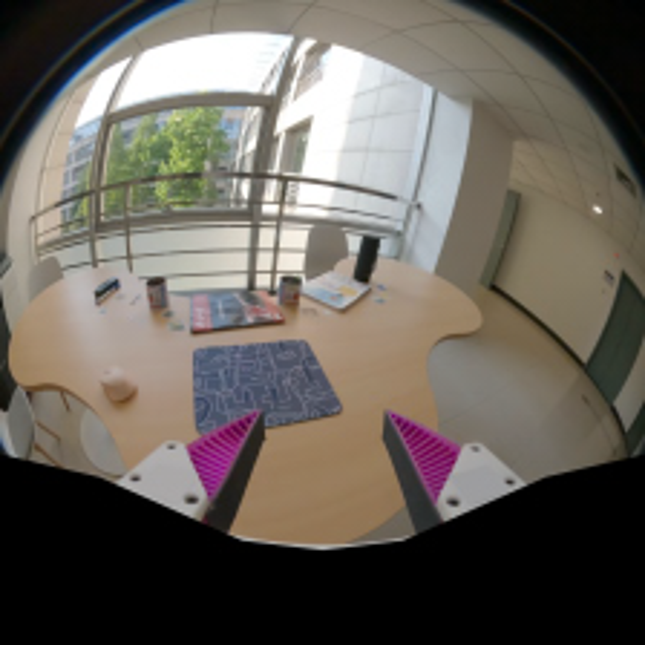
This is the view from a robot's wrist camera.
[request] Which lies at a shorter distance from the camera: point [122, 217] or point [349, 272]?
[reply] point [349, 272]
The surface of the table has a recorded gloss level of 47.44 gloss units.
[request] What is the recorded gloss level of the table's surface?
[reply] 47.44 gloss units
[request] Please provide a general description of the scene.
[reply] A curved table stands indoors beside a large window with a railing, and trees and buildings are visible outside. A patterned mat, printed materials, two mugs or cups and a few other small items rest on the table. Two gripper fingers extend into view from the bottom of the image.
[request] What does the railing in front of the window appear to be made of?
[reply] The railing appears to be made of metal.
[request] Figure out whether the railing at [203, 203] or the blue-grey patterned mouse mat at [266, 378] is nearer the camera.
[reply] blue-grey patterned mouse mat
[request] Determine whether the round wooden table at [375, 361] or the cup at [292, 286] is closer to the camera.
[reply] round wooden table
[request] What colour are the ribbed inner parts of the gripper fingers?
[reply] Magenta or bright purple
